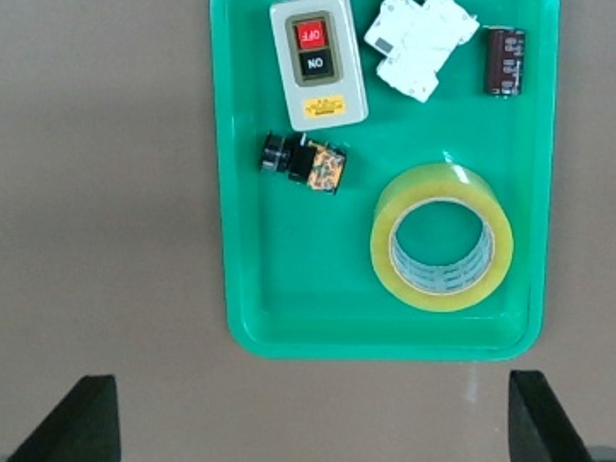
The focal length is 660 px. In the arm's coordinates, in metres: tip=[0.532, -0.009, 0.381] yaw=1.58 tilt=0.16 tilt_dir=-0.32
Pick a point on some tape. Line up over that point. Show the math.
Tape: pixel (439, 288)
Going straight down, the gripper lands at: (367, 108)
Offset right in the image ≈ 0.056 m
Offset up in the image ≈ -0.148 m
Image right, in the arm's axes = (cos(yaw), sin(yaw)) = (cos(1.58), sin(1.58)) = (-0.009, 1.000)
Image up, in the arm's axes = (-sin(yaw), cos(yaw)) = (-1.000, -0.009)
Move = offset right × image right + offset up × image up = 0.056 × (-0.009, 1.000) + (-0.148) × (-1.000, -0.009) = (0.147, 0.057) m
Target = tip + move = (0.532, -0.009) + (0.147, 0.057) = (0.679, 0.048) m
Length of the move = √(0.147² + 0.057²) = 0.158 m
Lined up before moving (within 0.02 m)? 0.158 ≥ 0.02, so no
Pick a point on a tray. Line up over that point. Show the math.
Tray: pixel (306, 297)
Going straight down, the gripper lands at: (367, 108)
Offset right in the image ≈ -0.058 m
Offset up in the image ≈ -0.174 m
Image right, in the arm's axes = (cos(yaw), sin(yaw)) = (cos(1.58), sin(1.58)) = (-0.009, 1.000)
Image up, in the arm's axes = (-sin(yaw), cos(yaw)) = (-1.000, -0.009)
Move = offset right × image right + offset up × image up = -0.058 × (-0.009, 1.000) + (-0.174) × (-1.000, -0.009) = (0.175, -0.056) m
Target = tip + move = (0.532, -0.009) + (0.175, -0.056) = (0.707, -0.065) m
Length of the move = √(0.175² + (-0.056)²) = 0.184 m
Lined up before moving (within 0.02 m)? 0.184 ≥ 0.02, so no
